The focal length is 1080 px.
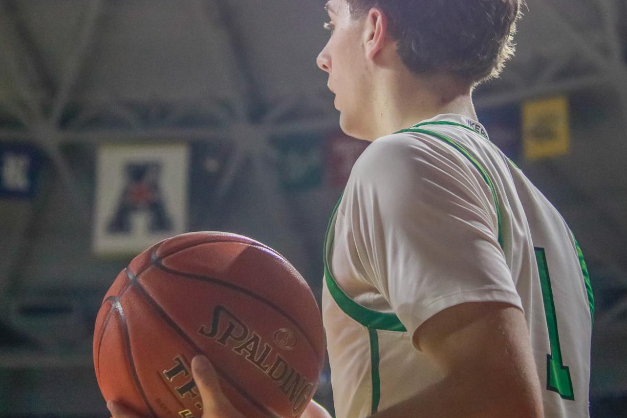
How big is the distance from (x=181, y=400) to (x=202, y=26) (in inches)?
402

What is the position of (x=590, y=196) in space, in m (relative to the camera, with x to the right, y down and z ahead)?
(3.06, -0.13, 11.77)

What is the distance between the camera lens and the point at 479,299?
136 cm

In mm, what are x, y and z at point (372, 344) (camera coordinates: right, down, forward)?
(87, 199, 1587)

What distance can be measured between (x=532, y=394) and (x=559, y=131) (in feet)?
31.5

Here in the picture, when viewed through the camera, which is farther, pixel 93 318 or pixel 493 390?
pixel 93 318

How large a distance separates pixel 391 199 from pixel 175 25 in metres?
10.5

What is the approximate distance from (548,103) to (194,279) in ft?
30.8

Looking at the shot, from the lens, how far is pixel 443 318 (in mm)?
1374

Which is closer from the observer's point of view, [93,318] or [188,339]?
[188,339]

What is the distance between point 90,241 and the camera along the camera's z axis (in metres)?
13.8

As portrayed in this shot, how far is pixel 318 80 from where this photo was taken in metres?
11.9

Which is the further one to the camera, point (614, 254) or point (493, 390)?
point (614, 254)

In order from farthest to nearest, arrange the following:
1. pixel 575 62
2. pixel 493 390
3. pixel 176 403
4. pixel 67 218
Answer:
1. pixel 67 218
2. pixel 575 62
3. pixel 176 403
4. pixel 493 390

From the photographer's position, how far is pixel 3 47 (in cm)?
1177

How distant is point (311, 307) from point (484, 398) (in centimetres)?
62

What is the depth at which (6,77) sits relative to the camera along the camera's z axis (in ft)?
40.4

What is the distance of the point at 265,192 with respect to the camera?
508 inches

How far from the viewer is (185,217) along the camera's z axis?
11958 mm

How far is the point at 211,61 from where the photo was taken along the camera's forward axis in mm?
11996

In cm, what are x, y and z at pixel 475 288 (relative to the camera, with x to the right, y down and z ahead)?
(20, 10, 136)

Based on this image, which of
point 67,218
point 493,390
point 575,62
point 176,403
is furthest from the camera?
point 67,218

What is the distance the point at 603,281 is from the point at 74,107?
6.39 metres
